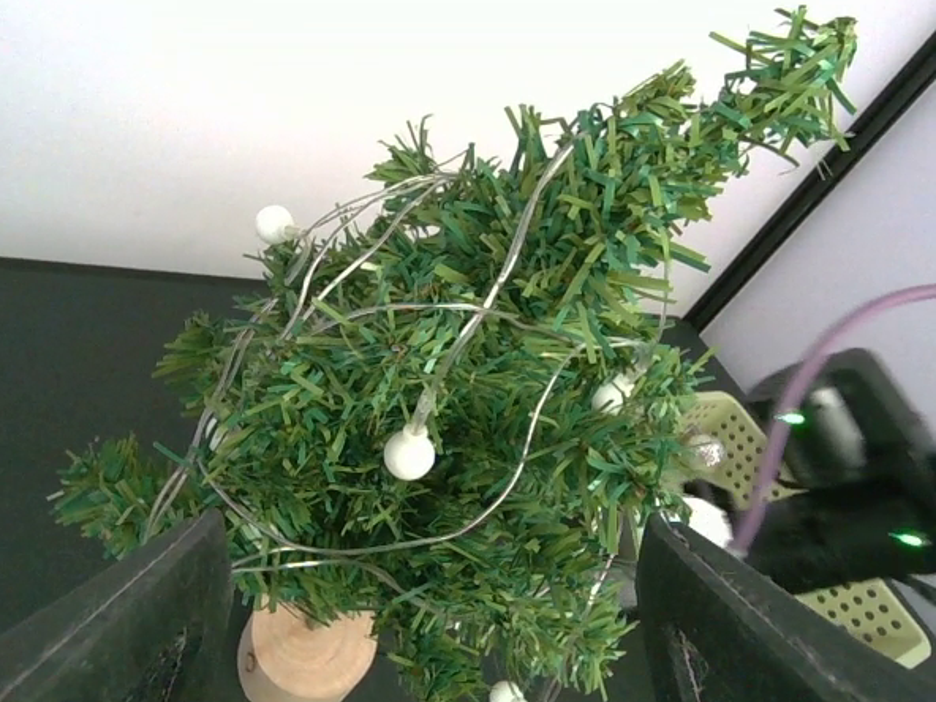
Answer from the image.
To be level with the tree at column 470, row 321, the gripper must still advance 0.084 meters.
